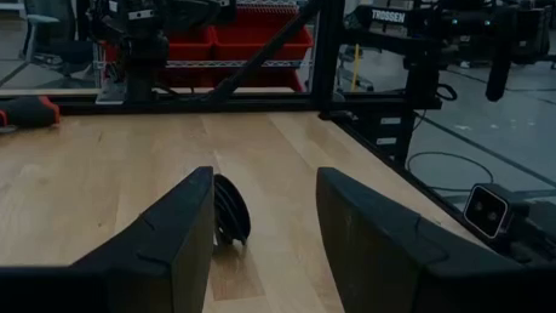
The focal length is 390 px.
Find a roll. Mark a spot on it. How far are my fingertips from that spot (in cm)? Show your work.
Where the fingertips would meet: pixel (266, 185), depth ≈ 11.0 cm
Roll: pixel (230, 212), depth ≈ 37.0 cm
Ahead = object depth - fingertip depth = 37.0 - 11.0 = 26.0 cm
Right of the fingertips ≈ -1.0 cm
Down from the fingertips ≈ 7.1 cm
Straight-line distance = sqrt(ahead^2 + right^2 + down^2) = sqrt(26.0^2 + (-1.0)^2 + 7.1^2) = 27.0 cm
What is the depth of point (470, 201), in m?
0.420
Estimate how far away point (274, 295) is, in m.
0.324
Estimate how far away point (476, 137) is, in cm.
279.8
